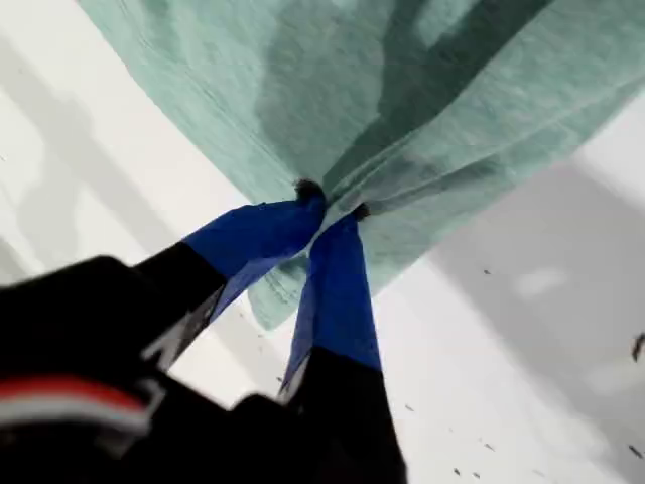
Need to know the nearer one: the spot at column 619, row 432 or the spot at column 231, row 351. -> The spot at column 619, row 432
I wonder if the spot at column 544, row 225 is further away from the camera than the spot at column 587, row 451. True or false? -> False
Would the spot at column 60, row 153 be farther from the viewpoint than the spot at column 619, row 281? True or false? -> True
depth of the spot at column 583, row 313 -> ~15.3 centimeters
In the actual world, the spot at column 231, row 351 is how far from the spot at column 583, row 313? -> ~17.2 centimeters
